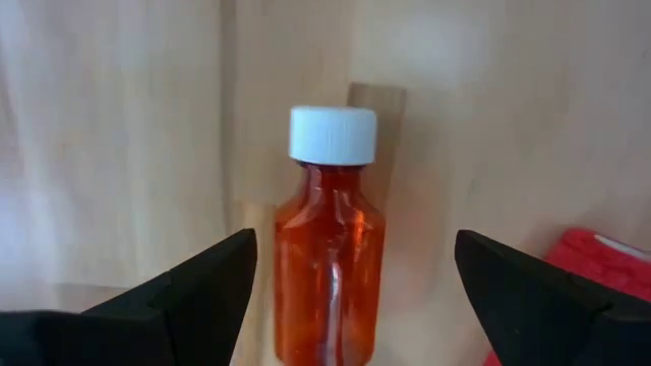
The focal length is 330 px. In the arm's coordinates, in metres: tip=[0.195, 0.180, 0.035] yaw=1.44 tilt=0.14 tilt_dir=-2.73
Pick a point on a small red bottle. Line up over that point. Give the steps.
Small red bottle: pixel (330, 258)
Going straight down, the gripper lands at: (358, 241)
Error right in the image ≈ -0.009 m
Error up in the image ≈ -0.005 m
Image right, in the arm's axes = (cos(yaw), sin(yaw)) = (cos(1.44), sin(1.44)) = (0.130, 0.991)
Image up, in the arm's axes = (-sin(yaw), cos(yaw)) = (-0.991, 0.130)
Move = error right * image right + error up * image up = -0.009 * (0.130, 0.991) + (-0.005) * (-0.991, 0.130) = (0.004, -0.010) m
Goal = tip + move = (0.195, 0.180) + (0.004, -0.010) = (0.199, 0.170) m
Distance to move = sqrt(0.004^2 + (-0.010)^2) = 0.011 m
Lined up before moving (within 0.02 m)? 0.011 < 0.02, so yes
